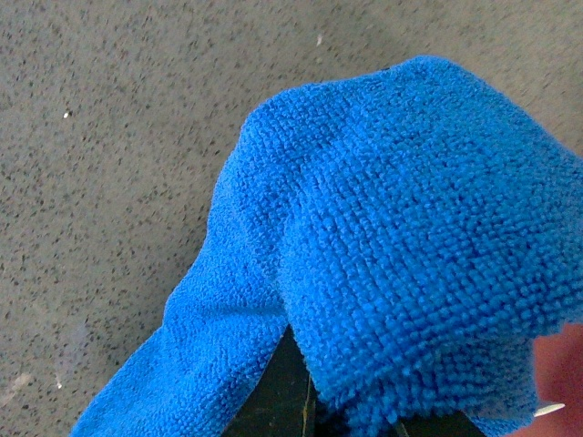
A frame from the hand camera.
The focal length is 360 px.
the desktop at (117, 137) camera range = 22.2 cm
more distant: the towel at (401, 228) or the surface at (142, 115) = the surface at (142, 115)
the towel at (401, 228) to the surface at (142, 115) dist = 21.0 cm
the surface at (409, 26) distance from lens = 26.4 cm
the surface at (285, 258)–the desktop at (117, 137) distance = 19.4 cm
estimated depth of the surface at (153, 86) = 22.9 cm
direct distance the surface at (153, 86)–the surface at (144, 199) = 7.3 cm
